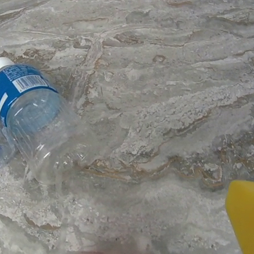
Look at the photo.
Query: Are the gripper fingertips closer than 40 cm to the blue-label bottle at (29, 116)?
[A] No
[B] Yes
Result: B
